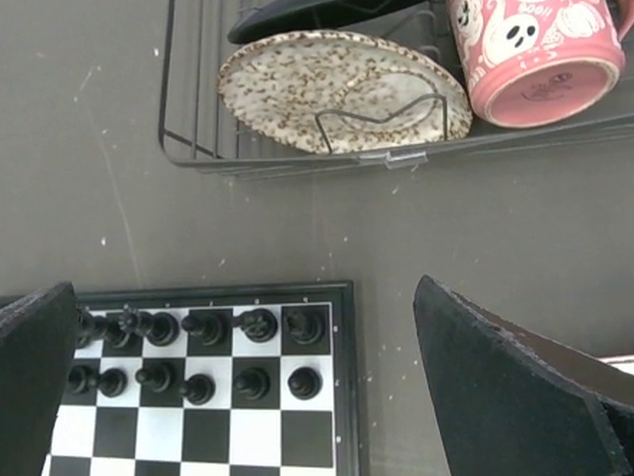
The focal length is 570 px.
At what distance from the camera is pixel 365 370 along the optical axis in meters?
0.40

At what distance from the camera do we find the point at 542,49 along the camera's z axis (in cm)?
31.5

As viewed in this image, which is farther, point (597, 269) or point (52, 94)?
point (52, 94)

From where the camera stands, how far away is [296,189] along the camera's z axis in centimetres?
44.5

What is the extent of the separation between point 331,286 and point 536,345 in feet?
0.96

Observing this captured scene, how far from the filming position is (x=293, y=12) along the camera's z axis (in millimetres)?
321

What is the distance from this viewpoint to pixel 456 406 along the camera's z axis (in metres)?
0.12

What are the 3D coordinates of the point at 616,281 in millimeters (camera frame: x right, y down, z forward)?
(191, 27, 381)

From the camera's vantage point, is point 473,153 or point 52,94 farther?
point 52,94

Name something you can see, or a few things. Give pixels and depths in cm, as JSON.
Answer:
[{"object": "speckled plate", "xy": [341, 89], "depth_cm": 37.3}]

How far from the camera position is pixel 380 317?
15.95 inches

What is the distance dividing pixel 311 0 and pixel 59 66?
336 millimetres

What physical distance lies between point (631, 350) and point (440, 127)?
183mm

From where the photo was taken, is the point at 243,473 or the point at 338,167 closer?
the point at 243,473

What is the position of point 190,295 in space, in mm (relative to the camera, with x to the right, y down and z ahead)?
(-95, 43, 416)

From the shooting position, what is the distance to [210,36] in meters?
0.50

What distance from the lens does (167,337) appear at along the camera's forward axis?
402 millimetres

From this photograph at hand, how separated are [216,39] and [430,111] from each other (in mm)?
225
